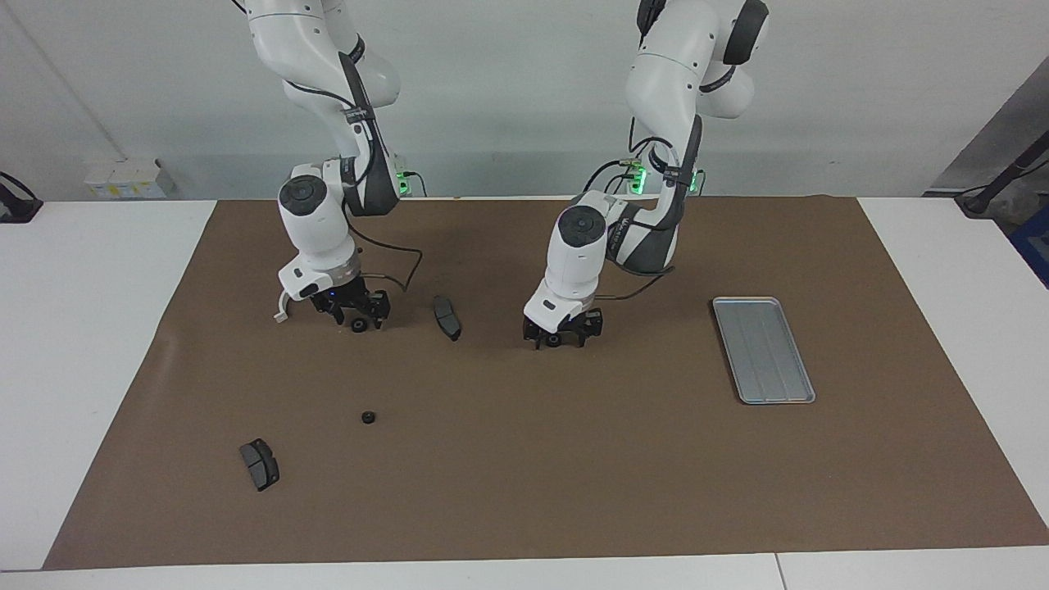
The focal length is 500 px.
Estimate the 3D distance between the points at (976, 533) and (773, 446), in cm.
32.7
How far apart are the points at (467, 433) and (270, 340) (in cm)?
44.4
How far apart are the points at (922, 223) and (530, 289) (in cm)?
98.7
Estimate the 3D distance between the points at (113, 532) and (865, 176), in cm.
258.2
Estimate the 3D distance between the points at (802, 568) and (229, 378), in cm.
103.7
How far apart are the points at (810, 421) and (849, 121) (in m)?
1.446
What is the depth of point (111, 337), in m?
0.994
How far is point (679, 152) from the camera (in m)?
0.761
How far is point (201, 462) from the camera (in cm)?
85.5
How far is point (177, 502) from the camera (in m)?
0.819
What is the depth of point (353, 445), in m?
0.879
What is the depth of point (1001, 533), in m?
0.820
